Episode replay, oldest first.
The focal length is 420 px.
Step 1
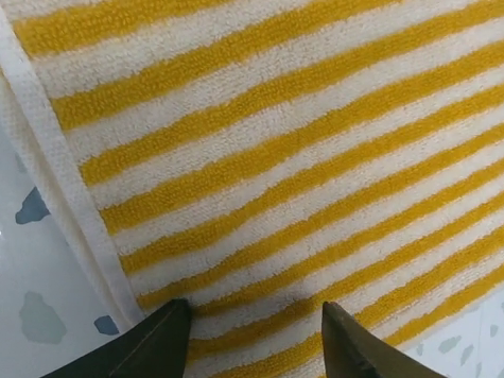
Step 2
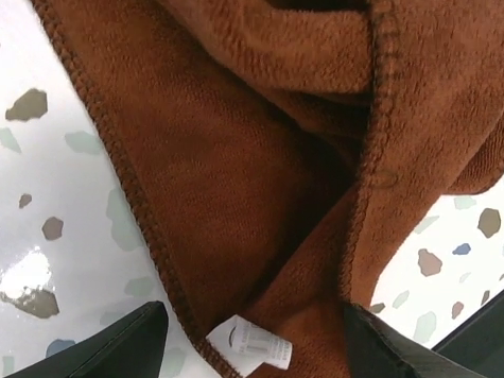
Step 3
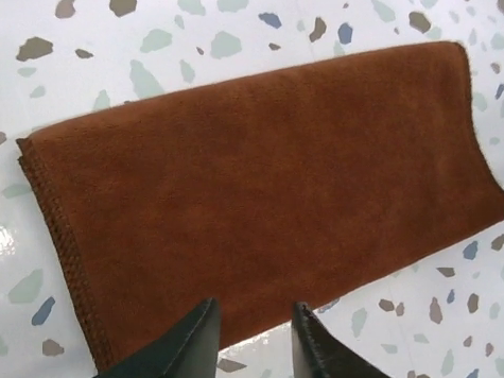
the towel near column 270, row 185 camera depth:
0.25 meters.
